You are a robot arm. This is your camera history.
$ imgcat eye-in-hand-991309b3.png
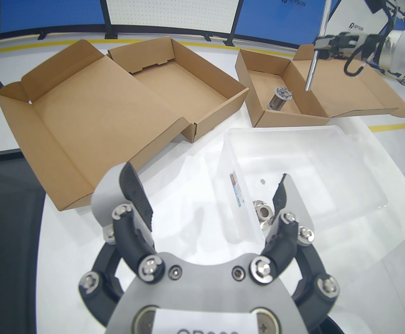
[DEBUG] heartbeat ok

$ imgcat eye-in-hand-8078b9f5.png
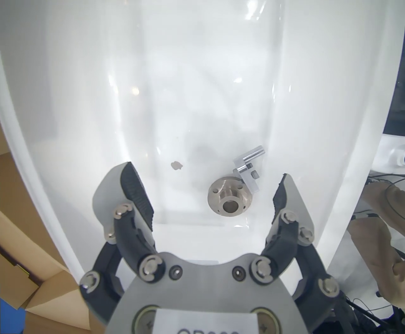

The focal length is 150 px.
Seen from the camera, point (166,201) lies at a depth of 20.3 centimetres.
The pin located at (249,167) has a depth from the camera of 17.6 centimetres.
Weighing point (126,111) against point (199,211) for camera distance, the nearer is point (126,111).
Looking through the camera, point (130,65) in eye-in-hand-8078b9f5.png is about 14.3 centimetres away.
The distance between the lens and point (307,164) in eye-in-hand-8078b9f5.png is 17.0 centimetres.
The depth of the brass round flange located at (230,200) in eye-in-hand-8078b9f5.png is 17.7 centimetres.
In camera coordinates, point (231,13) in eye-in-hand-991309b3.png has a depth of 148.8 centimetres.
